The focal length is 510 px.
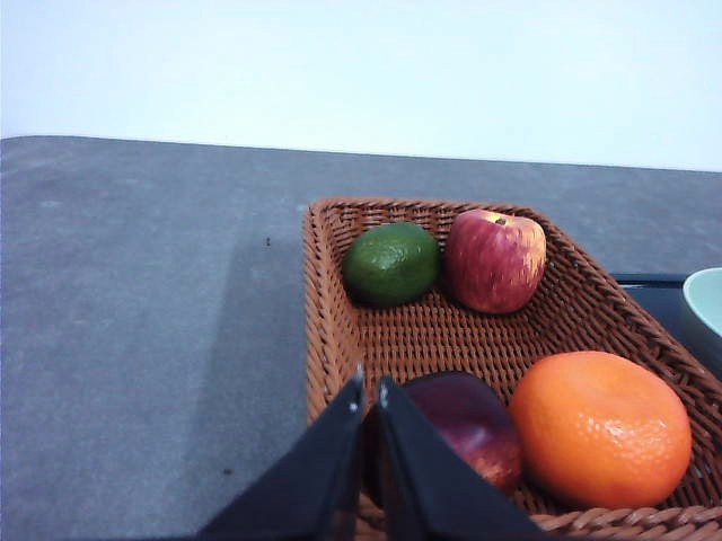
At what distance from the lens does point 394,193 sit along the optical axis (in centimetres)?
61.1

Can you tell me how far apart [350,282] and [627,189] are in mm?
518

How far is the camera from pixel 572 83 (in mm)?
707

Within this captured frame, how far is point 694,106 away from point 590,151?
0.511 ft

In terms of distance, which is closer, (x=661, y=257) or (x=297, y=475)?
(x=297, y=475)

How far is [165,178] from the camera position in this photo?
58.2cm

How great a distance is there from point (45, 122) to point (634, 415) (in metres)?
0.733

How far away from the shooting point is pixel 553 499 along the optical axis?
0.773ft

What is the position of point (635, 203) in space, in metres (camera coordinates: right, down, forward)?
(0.332, -0.085, 0.658)

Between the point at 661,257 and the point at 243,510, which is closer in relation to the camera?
the point at 243,510

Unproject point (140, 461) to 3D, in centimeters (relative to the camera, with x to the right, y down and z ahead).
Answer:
(-11.7, 9.5, 25.6)

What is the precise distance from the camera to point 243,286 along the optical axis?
40.3 cm

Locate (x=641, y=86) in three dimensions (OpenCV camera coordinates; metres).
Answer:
(0.371, -0.256, 0.719)

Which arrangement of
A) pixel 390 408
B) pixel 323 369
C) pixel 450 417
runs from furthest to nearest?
pixel 323 369 > pixel 450 417 > pixel 390 408

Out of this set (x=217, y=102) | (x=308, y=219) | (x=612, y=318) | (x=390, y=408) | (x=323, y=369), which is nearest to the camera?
(x=390, y=408)

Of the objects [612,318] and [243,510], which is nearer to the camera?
[243,510]

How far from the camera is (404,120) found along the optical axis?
707 mm

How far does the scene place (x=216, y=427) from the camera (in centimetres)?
27.9

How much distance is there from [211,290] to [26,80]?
0.456 meters

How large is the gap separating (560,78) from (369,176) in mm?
298

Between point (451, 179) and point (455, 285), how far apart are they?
1.104ft

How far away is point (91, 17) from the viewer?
1.975ft

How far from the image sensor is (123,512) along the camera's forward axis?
0.760 ft
